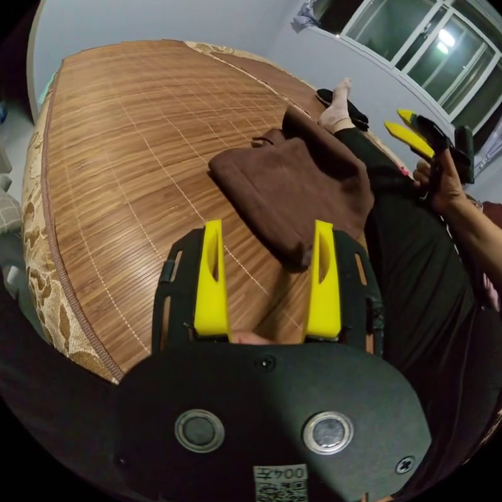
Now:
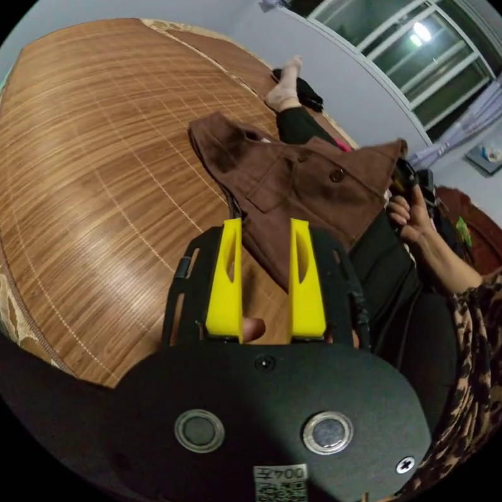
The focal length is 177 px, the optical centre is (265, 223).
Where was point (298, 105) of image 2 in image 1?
[352, 125]
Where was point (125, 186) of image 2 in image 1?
[208, 203]
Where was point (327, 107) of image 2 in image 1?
[369, 125]
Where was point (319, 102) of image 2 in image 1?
[364, 121]
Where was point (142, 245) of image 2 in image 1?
[231, 262]
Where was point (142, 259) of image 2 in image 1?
[232, 277]
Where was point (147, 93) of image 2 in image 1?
[213, 112]
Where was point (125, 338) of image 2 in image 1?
hidden
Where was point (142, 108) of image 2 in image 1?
[212, 127]
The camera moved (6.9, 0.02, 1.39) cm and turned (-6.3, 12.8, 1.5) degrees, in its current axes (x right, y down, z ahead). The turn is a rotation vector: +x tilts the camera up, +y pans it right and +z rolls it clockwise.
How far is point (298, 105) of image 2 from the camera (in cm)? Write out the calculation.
Same point in image 1: (352, 125)
Lens distortion: too large to triangulate
Estimated depth ≈ 60.3 cm
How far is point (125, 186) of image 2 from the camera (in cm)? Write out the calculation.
Same point in image 1: (208, 203)
Lens distortion: too large to triangulate
Estimated depth ≈ 21.2 cm
